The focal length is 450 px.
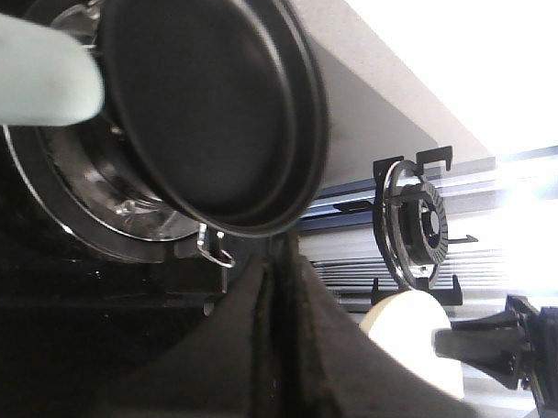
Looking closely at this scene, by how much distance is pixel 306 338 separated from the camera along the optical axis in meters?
0.081

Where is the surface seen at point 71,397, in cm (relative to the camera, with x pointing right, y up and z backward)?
(-10.6, -9.6, -23.8)

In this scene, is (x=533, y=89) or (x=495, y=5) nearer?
(x=495, y=5)

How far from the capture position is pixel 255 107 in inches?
11.58

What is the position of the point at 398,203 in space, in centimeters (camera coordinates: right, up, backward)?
(15.5, 0.8, -58.1)

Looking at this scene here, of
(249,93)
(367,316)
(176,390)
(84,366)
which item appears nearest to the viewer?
(176,390)

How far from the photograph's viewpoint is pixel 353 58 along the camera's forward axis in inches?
22.52

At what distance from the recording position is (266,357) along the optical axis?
0.083 metres

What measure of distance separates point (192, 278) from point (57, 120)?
13.9cm

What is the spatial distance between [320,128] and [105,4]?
0.529 feet

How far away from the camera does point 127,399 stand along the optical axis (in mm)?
56

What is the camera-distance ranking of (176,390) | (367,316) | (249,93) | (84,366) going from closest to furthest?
(176,390) < (84,366) < (249,93) < (367,316)

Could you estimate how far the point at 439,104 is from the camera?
0.835m

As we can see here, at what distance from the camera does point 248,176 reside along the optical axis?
0.276 m

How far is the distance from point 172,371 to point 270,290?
0.153 feet

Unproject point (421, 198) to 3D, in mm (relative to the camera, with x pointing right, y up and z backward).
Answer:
(187, 14, -588)

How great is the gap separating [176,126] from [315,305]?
165mm

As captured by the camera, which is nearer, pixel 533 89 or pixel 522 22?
pixel 522 22

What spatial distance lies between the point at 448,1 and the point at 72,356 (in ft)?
1.891

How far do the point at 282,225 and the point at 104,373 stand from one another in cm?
12.6

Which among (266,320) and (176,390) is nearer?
(176,390)

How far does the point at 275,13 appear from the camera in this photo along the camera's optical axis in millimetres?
286

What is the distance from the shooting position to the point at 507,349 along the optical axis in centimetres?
39.8
